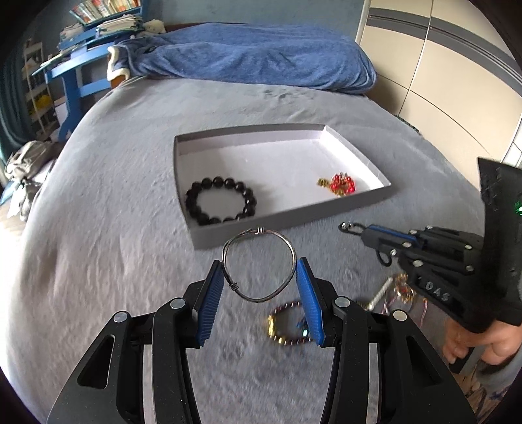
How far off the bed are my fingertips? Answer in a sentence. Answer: The tips are 0.056 m up.
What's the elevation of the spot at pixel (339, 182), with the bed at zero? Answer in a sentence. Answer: It's 0.019 m up.
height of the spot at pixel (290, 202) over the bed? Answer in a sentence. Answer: Its height is 0.000 m.
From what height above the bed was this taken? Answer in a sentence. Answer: It's 0.177 m up.
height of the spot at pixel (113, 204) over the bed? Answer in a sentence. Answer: Its height is 0.000 m.
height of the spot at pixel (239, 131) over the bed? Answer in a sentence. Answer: It's 0.027 m up.
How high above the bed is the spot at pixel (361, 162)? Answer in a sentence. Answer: It's 0.025 m up.
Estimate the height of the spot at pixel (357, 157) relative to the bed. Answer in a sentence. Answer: It's 0.026 m up.
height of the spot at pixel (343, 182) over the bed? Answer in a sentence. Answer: It's 0.019 m up.
